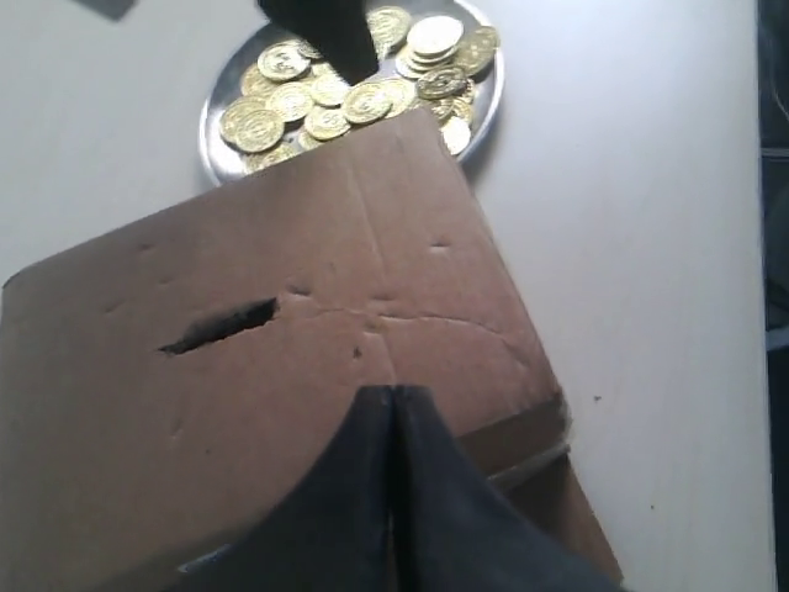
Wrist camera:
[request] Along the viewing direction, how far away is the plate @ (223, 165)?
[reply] 40.2 centimetres
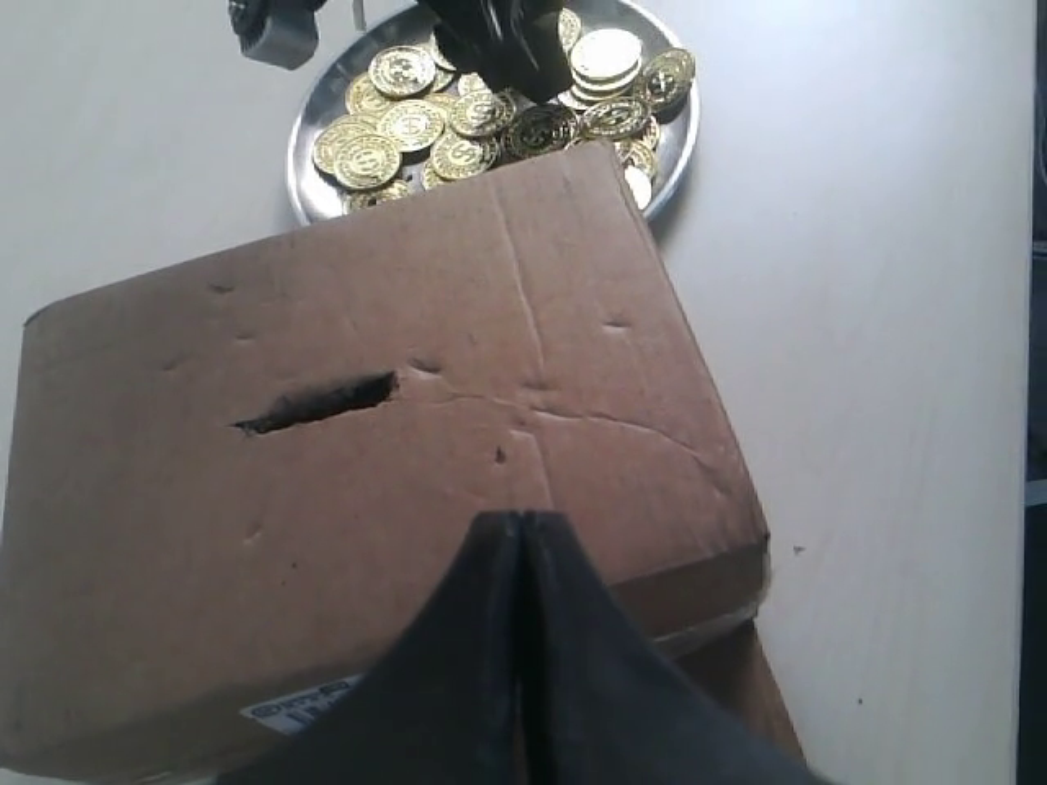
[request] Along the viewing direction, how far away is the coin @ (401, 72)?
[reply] 43.6 centimetres
